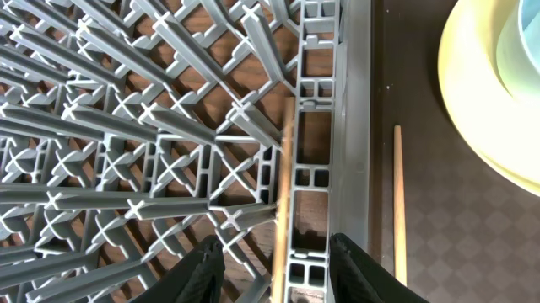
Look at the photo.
### How much lateral travel brings the tool tip in line with the yellow plate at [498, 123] in cm? Just the number. Positive means right.
+15.4

### Report the yellow plate's offset above or below the gripper's aim line in the gripper's frame. In cm, please. Just the number. Use signs: + is up.
+0.9

### From the fingertips, how far forward (along the gripper axis) is the yellow plate in cm? Just the number.
10.3

